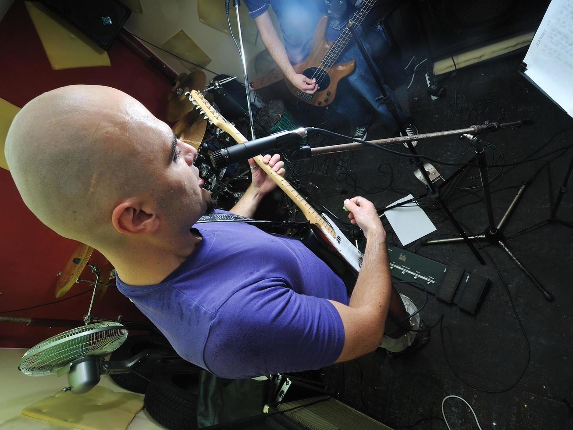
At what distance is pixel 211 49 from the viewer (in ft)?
11.9

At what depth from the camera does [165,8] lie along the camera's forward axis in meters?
3.25

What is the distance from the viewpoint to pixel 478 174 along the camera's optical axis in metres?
2.55

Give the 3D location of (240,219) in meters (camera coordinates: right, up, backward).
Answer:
(-0.21, -0.02, -1.48)

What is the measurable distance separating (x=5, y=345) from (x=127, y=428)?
42.7 inches

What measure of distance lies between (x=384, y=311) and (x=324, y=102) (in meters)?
2.16

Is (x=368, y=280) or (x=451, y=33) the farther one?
(x=451, y=33)

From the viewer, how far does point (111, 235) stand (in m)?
0.95

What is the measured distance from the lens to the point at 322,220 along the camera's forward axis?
74.3 inches

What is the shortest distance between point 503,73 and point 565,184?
1.15 metres

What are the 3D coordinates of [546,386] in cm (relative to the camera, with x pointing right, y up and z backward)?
(150, -99, -197)

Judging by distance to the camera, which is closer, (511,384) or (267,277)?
(267,277)

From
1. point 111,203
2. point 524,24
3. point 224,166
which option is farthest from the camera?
point 524,24

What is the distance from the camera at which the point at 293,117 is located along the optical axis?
325 cm

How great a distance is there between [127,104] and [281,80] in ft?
8.62

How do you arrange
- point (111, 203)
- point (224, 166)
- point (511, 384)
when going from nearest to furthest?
point (111, 203)
point (224, 166)
point (511, 384)

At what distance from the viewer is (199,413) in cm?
207

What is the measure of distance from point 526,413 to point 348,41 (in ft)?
9.09

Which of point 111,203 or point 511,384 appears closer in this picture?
point 111,203

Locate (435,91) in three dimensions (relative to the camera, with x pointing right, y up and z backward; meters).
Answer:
(1.25, 1.04, -2.85)

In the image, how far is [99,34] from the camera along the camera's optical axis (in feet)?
9.47

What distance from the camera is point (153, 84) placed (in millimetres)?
3567

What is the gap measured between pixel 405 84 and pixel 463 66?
468 mm
